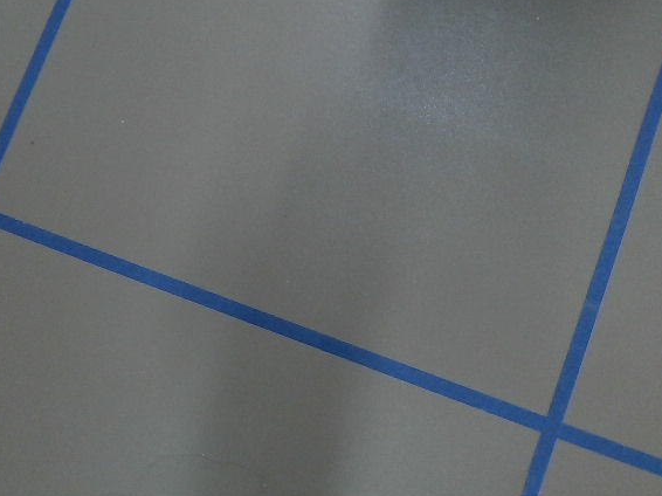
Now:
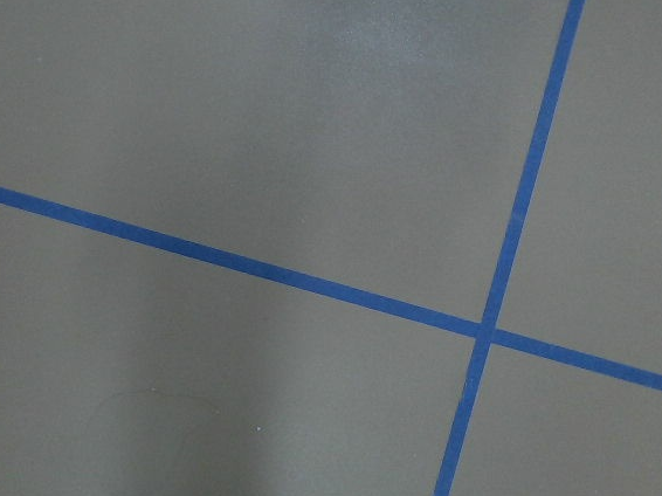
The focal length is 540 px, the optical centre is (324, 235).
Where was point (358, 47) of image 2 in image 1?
[431, 122]
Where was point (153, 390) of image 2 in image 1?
[204, 456]
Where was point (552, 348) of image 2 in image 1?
[624, 448]
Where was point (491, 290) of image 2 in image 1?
[560, 381]
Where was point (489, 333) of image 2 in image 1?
[555, 428]
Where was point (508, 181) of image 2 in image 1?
[582, 267]
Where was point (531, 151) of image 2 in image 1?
[609, 237]
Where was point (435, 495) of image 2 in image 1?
out of view
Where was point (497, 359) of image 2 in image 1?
[563, 456]
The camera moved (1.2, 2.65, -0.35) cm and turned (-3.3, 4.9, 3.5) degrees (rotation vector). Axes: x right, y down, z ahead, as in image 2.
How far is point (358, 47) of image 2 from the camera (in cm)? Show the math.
Same point in image 1: (431, 122)
Lens distortion: small
Corrected for the turn = (431, 122) rotated by (3.3, -4.9, -3.5) degrees = (377, 86)
Shift in y = 86 − 47 = 39 px
Pixels from centre = 86 − 235 = -149 px
Depth = (focal length × move down − pixels from centre × move ahead) ÷ shift = (540 × 2.65 − (-149) × (-0.35)) ÷ 39 = (1431 − 52.15) ÷ 39 = 1378.85 ÷ 39 = 35.4 cm
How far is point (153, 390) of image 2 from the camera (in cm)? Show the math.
Same point in image 1: (204, 456)
Lens distortion: small
Corrected for the turn = (204, 456) rotated by (3.3, -4.9, -3.5) degrees = (171, 433)
Shift in y = 433 − 390 = 43 px
Pixels from centre = 433 − 235 = 198 px
Depth = (focal length × move down − pixels from centre × move ahead) ÷ shift = (540 × 2.65 − 198 × (-0.35)) ÷ 43 = (1431 − (-69.3)) ÷ 43 = 1500.3 ÷ 43 = 34.9 cm
